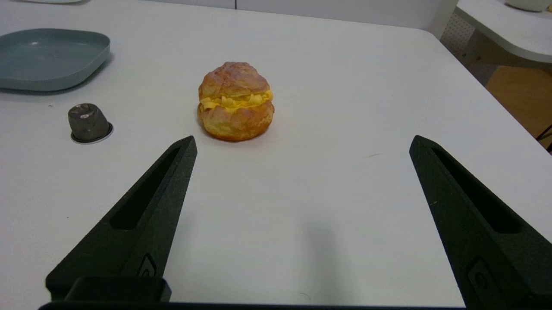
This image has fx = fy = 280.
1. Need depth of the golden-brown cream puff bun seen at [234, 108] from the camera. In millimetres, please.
around 252 millimetres
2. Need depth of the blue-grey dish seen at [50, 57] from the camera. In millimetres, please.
around 361 millimetres
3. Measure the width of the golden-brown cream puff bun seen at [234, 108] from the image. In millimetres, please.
around 67 millimetres
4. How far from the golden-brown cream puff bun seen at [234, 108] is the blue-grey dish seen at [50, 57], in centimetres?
around 29.2 centimetres
